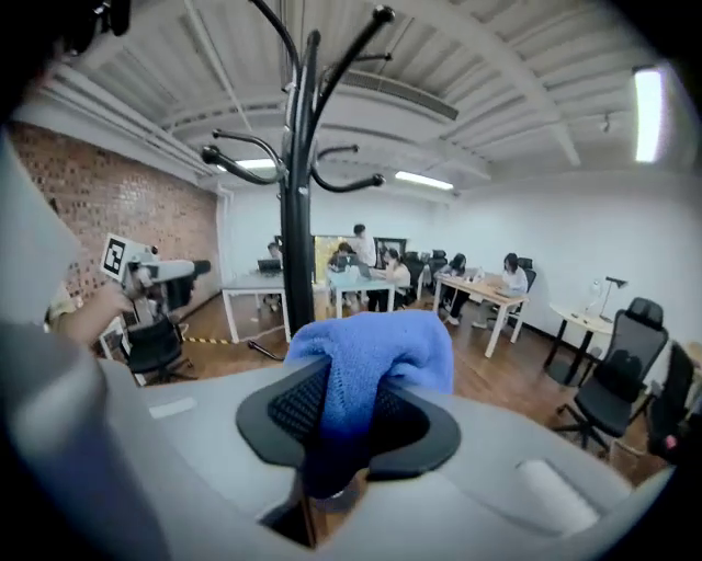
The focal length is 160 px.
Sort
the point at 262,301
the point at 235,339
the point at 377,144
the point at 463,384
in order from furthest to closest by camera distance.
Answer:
the point at 262,301, the point at 377,144, the point at 235,339, the point at 463,384

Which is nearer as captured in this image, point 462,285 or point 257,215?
point 462,285

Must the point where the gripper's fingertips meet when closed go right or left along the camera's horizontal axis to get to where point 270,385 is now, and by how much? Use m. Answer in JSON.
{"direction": "left", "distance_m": 0.027}

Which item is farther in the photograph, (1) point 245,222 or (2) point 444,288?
(1) point 245,222

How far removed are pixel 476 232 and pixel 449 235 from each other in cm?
78.7

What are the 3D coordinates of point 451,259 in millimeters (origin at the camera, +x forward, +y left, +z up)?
(3559, -2322, 414)

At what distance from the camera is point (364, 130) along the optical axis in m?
1.698

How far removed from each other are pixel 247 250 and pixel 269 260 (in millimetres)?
1519

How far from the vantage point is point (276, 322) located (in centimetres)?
236.9

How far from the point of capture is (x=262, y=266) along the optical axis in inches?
93.81

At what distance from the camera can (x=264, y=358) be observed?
1.606 m

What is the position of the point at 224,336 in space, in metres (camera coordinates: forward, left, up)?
(1.859, 1.762, -0.828)

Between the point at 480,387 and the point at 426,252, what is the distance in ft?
12.144

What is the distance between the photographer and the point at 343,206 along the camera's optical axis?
12.039 feet

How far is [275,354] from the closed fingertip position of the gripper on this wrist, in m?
2.009

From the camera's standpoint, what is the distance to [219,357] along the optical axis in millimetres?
1481

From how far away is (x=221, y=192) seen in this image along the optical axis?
2602 millimetres

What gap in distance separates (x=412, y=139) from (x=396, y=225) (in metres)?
2.427

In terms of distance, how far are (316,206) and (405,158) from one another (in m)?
2.143

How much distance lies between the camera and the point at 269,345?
6.007 feet

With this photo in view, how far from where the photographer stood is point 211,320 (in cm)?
219.8

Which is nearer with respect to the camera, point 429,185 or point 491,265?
point 491,265

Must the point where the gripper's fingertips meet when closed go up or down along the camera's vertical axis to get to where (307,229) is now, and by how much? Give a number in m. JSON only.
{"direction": "up", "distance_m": 0.125}

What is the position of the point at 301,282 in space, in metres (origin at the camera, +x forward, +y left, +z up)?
(0.255, 0.082, -0.009)

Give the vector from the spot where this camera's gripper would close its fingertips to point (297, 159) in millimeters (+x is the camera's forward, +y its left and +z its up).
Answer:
(96, 72, 222)

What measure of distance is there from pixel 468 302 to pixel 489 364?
203.0 cm

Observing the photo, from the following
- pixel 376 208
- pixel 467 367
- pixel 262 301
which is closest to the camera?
pixel 467 367
